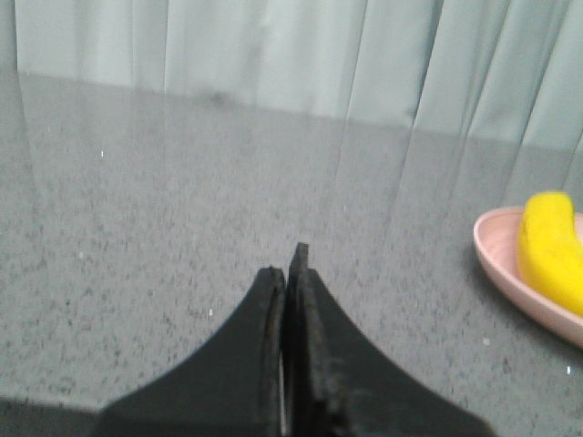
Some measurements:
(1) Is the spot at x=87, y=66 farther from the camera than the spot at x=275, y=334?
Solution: Yes
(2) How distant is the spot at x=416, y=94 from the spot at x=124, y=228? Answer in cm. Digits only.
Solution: 57.7
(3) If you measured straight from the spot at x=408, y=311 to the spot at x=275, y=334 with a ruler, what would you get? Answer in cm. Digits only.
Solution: 20.5
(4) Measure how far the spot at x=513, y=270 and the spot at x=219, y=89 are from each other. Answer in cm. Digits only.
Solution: 58.4
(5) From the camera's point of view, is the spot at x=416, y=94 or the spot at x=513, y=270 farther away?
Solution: spot at x=416, y=94
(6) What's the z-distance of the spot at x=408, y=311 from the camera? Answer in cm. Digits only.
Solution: 27.8
